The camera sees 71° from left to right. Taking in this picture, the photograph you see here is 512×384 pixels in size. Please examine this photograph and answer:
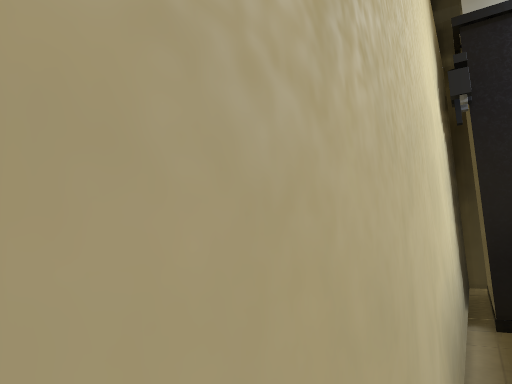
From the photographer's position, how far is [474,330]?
9.084 feet

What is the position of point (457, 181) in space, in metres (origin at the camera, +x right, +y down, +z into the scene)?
(2.744, -0.143, 4.900)

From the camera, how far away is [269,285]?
0.244 m

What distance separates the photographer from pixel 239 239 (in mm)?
218

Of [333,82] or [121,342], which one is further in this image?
[333,82]

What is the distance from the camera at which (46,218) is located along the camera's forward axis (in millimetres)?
121

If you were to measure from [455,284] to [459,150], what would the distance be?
3.436 metres

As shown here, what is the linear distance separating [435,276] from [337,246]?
0.977m

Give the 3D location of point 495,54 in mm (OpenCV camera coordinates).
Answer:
(1906, -1094, 2864)

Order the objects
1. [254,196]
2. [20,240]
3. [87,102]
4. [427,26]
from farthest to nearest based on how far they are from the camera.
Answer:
[427,26] > [254,196] > [87,102] > [20,240]

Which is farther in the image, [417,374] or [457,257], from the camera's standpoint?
[457,257]

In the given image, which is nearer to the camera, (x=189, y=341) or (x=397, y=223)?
(x=189, y=341)

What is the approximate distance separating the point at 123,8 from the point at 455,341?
6.276 ft

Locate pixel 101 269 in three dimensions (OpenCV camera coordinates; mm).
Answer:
(-58, 29, 136)

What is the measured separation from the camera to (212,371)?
184 mm

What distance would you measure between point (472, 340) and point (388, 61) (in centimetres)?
249.8

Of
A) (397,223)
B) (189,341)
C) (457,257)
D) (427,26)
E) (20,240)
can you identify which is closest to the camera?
(20,240)

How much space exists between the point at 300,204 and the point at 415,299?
60.3cm

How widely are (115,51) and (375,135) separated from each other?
514 millimetres

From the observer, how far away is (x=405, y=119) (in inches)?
37.34

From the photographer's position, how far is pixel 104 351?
13.4 centimetres

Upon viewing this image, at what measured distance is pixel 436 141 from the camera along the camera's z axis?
6.522ft

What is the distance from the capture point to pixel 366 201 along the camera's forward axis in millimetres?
497
